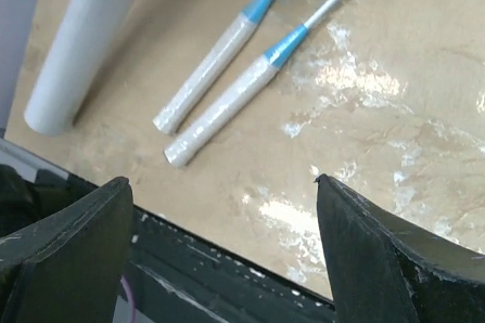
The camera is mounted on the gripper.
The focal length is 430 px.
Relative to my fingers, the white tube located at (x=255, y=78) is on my right.
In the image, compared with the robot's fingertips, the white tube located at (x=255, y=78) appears higher.
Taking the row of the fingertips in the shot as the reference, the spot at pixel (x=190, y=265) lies below it.
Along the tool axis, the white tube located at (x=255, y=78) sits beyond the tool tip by 236mm.
